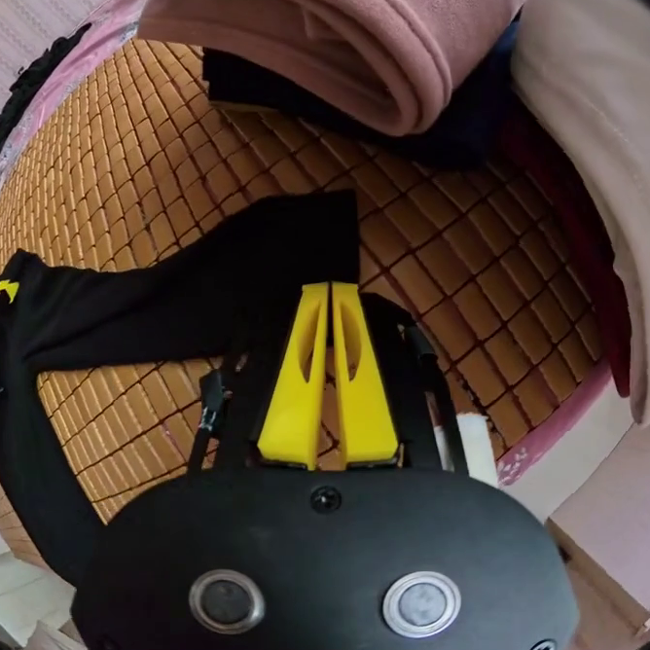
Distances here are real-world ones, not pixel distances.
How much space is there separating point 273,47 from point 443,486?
20.9 centimetres

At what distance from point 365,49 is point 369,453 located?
0.450ft

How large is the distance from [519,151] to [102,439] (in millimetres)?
461

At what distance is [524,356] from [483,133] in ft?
0.533

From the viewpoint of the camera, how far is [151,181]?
0.234 meters

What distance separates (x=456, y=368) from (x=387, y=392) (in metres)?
0.141

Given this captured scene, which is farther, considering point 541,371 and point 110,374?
point 110,374

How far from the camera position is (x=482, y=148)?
0.117 m

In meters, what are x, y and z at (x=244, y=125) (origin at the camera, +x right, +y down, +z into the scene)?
(-0.082, -0.195, 0.216)

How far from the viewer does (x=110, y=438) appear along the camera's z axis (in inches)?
9.16

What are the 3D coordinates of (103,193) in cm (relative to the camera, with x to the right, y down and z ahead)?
(-28.0, -15.3, 24.7)

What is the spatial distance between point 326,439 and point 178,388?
5.26 inches

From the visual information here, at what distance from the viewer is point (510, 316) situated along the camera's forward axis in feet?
0.596

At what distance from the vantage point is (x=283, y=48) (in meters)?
0.103

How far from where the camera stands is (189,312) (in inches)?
8.55

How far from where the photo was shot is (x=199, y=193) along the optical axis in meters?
0.221

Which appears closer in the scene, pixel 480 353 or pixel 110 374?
pixel 480 353

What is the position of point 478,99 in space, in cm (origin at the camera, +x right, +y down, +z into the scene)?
(8.7, -12.1, 10.2)

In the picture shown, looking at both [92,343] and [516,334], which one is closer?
[516,334]

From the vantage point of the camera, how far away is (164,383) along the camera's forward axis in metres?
0.223

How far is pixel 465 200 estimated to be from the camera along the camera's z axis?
0.186 m
